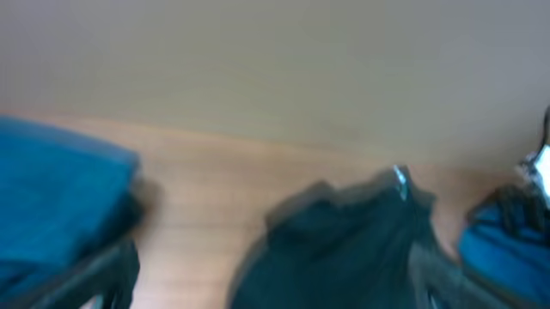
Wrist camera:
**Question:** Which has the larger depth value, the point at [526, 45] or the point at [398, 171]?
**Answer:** That would be the point at [398, 171].

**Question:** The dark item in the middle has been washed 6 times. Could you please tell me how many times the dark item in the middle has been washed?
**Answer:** The dark item in the middle has been washed 6 times.

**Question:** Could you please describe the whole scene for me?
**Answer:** The view is blurry and shows a light wooden surface in front of a plain, pale wall. Blue, fabric-like items sit at the left and right, with a dark, crumpled item between them. Parts of a dark gripper are visible at the bottom corners.

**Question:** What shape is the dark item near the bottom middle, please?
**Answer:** Irregular and crumpled

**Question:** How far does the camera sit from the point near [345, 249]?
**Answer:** About 0.523 m from the camera.

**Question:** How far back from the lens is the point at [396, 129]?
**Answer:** Depth: 0.631 m.

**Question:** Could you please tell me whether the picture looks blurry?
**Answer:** Yes, the picture looks blurry.

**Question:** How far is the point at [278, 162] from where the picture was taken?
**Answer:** The depth is 0.660 m.

